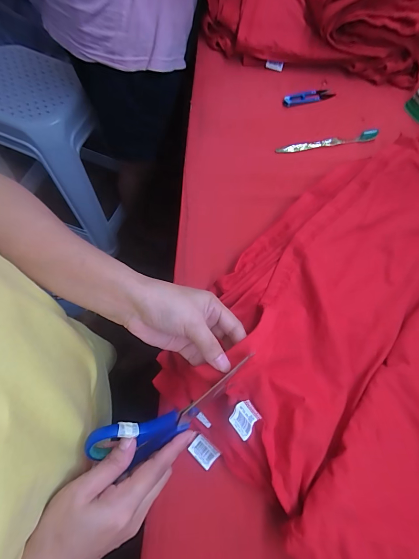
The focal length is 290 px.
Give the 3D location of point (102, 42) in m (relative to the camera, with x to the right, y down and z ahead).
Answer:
(-0.194, -0.430, 0.518)

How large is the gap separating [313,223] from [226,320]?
0.219 m

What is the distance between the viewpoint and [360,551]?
270 mm

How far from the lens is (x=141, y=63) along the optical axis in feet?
1.812

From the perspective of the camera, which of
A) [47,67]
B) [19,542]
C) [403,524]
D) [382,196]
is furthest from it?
[47,67]

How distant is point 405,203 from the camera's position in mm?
420

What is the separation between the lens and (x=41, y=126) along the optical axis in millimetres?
761

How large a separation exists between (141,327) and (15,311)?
10.0cm

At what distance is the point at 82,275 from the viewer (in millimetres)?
259

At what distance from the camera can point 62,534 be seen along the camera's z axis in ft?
0.701

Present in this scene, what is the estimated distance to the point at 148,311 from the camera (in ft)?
0.827

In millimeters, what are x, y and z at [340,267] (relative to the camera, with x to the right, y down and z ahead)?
(179, -17, 388)

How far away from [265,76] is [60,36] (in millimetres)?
396

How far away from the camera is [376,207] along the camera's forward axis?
0.418m

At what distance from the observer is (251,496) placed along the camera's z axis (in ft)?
1.072

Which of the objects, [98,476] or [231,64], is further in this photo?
[231,64]

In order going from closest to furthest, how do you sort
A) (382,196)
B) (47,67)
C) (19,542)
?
(19,542), (382,196), (47,67)

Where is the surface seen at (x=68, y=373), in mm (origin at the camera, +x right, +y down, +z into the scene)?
(-131, 87, 264)

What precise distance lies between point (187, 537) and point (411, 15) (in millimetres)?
830

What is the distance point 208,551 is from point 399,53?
2.659 ft

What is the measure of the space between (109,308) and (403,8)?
0.662 m

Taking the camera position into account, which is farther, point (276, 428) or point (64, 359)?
point (276, 428)

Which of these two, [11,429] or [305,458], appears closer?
[11,429]
